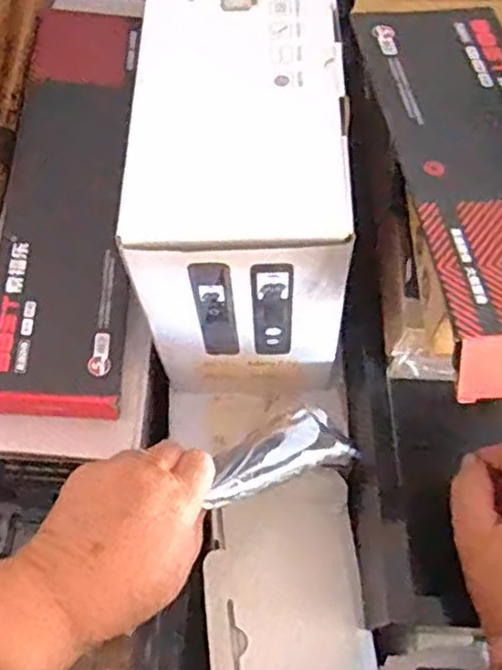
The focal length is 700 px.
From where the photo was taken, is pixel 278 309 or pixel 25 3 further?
pixel 25 3

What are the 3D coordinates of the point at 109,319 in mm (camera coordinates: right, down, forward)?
(-106, -12, 514)

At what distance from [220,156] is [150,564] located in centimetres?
22.8

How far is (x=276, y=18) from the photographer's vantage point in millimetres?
437

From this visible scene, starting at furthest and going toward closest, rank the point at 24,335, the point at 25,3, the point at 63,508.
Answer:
the point at 25,3 > the point at 24,335 > the point at 63,508

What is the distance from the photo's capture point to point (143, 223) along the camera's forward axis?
37.6cm

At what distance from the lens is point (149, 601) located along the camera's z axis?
0.382m

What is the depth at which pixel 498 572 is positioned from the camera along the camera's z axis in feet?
1.362

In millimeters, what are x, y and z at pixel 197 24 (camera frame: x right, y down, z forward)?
(-35, -202, 437)

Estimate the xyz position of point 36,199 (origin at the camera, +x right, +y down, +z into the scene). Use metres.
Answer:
(-0.182, -0.115, 0.572)

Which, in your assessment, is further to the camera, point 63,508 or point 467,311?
point 63,508

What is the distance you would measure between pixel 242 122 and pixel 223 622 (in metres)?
0.333

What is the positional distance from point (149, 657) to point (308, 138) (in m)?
0.433

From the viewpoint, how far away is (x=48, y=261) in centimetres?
57.7

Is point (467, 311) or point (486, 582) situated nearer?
point (467, 311)

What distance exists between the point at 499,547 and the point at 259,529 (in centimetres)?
17.8

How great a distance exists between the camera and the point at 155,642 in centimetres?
58.8

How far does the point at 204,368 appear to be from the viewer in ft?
1.731

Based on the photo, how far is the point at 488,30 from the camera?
44.3 centimetres

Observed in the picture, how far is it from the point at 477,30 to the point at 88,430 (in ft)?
1.270

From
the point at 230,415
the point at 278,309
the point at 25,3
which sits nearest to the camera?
the point at 278,309

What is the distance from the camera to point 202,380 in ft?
1.769

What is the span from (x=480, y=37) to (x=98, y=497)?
14.41 inches
